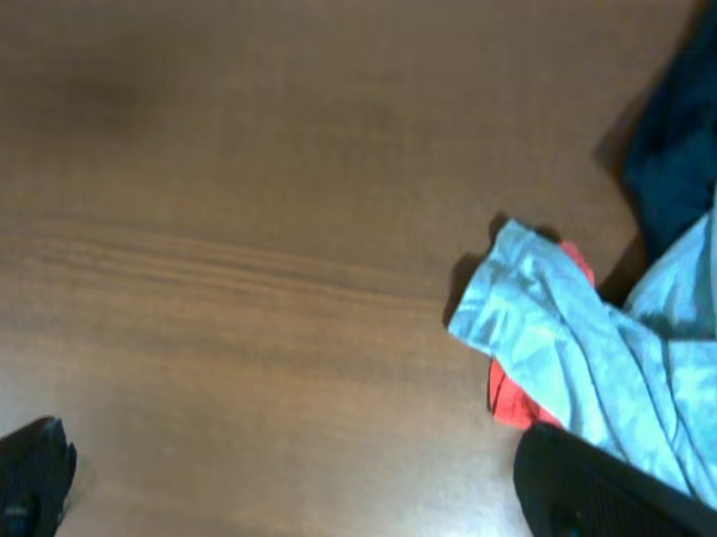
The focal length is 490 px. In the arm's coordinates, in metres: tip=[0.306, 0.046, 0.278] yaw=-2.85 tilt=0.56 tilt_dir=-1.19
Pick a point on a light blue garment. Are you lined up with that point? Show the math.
Light blue garment: pixel (650, 373)
Going straight down, the gripper lands at: (315, 361)
Gap right in the image ≈ 0.224 m
Gap up in the image ≈ -0.005 m
Image right, in the arm's axes = (cos(yaw), sin(yaw)) = (cos(-2.85), sin(-2.85)) = (-0.958, -0.287)
Image up, in the arm's axes = (-sin(yaw), cos(yaw)) = (0.287, -0.958)
Move = gap right × image right + gap up × image up = 0.224 × (-0.958, -0.287) + (-0.005) × (0.287, -0.958) = (-0.216, -0.059) m
Target = tip + move = (0.306, 0.046) + (-0.216, -0.059) = (0.090, -0.013) m
Distance to move = √((-0.216)² + (-0.059)²) = 0.224 m
Lined up (within 0.02 m)? 0.224 ≥ 0.02, so no
